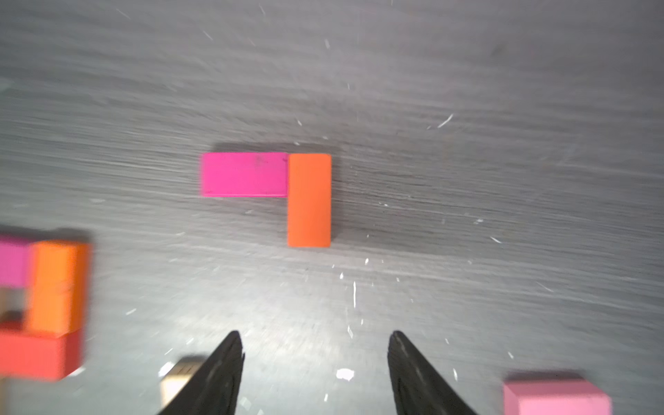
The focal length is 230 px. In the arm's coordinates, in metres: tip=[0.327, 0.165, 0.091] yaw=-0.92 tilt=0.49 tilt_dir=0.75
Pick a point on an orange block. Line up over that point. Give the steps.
Orange block: pixel (310, 167)
Spot straight below the gripper: (327, 285)
Error right in the image ≈ -0.011 m
Error up in the image ≈ 0.078 m
Image right, in the arm's axes = (cos(yaw), sin(yaw)) = (cos(-0.92), sin(-0.92)) = (0.606, -0.796)
Image up, in the arm's axes = (-sin(yaw), cos(yaw)) = (0.796, 0.606)
Move = error right * image right + error up * image up = -0.011 * (0.606, -0.796) + 0.078 * (0.796, 0.606) = (0.055, 0.056) m
Target = tip + move = (0.327, 0.165) + (0.055, 0.056) = (0.382, 0.221) m
Length of the move = sqrt(0.055^2 + 0.056^2) = 0.078 m
Lined up before moving (within 0.02 m)? 0.078 >= 0.02, so no
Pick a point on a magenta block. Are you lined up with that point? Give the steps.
Magenta block: pixel (236, 175)
Spot straight below the gripper: (327, 285)
Error right in the image ≈ -0.061 m
Error up in the image ≈ 0.073 m
Image right, in the arm's axes = (cos(yaw), sin(yaw)) = (cos(-0.92), sin(-0.92)) = (0.606, -0.796)
Image up, in the arm's axes = (-sin(yaw), cos(yaw)) = (0.796, 0.606)
Move = error right * image right + error up * image up = -0.061 * (0.606, -0.796) + 0.073 * (0.796, 0.606) = (0.021, 0.093) m
Target = tip + move = (0.327, 0.165) + (0.021, 0.093) = (0.348, 0.258) m
Length of the move = sqrt(0.021^2 + 0.093^2) = 0.095 m
Lined up (within 0.02 m)? 0.095 >= 0.02, so no
